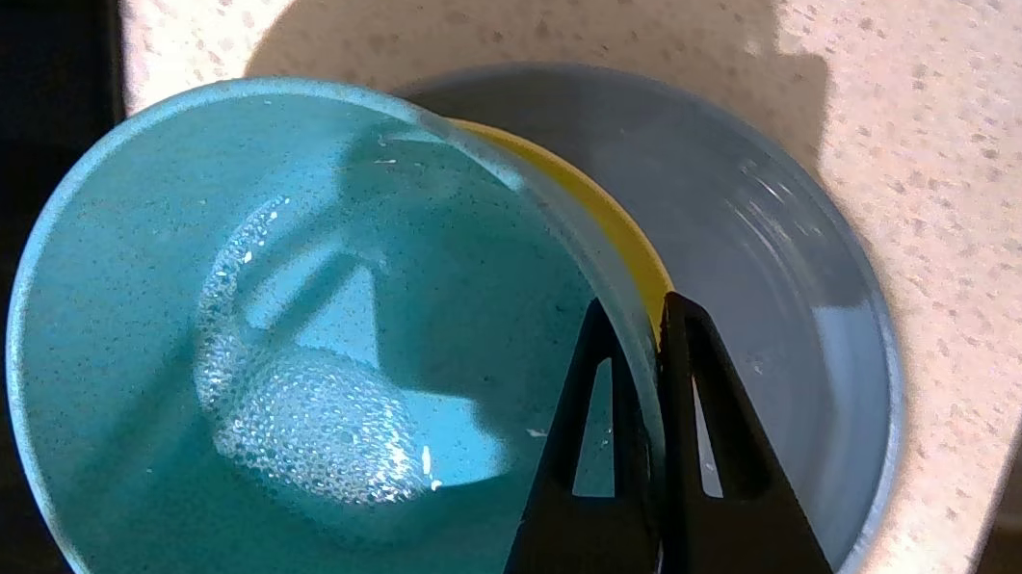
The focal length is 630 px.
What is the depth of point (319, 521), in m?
0.180
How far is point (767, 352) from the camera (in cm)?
19.4
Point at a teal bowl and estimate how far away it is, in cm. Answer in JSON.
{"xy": [310, 273], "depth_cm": 16.6}
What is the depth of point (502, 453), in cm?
17.4
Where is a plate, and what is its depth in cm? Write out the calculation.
Position in the image: (743, 223)
Opposite edges: (541, 64), (898, 460)
Apparent span = √((898 − 541)² + (460 − 64)²) = 533 px
Real span ≈ 15.9 cm
Distance from the camera = focal length × real span ÷ apparent span = 630 × 15.9 ÷ 533 = 18.8 cm
